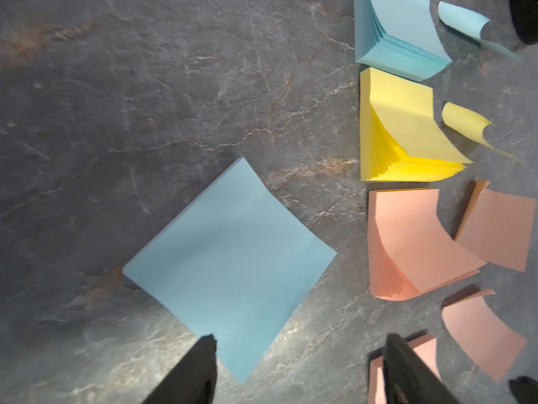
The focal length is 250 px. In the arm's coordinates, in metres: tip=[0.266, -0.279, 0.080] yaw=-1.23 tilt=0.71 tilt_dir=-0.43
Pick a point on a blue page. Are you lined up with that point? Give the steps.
Blue page: at (232, 266)
Spot straight below the gripper: (249, 308)
Gap right in the picture ≈ -0.009 m
Gap up in the picture ≈ 0.021 m
Picture right, in the arm's axes = (cos(yaw), sin(yaw)) = (cos(-1.23), sin(-1.23)) = (0.334, -0.942)
Picture up, in the arm's axes = (-sin(yaw), cos(yaw)) = (0.942, 0.334)
Move = gap right × picture right + gap up × picture up = -0.009 × (0.334, -0.942) + 0.021 × (0.942, 0.334) = (0.017, 0.015) m
Target = tip + move = (0.266, -0.279) + (0.017, 0.015) = (0.283, -0.264) m
Length of the move = √(0.017² + 0.015²) = 0.023 m
Lined up (within 0.02 m)? 0.023 ≥ 0.02, so no
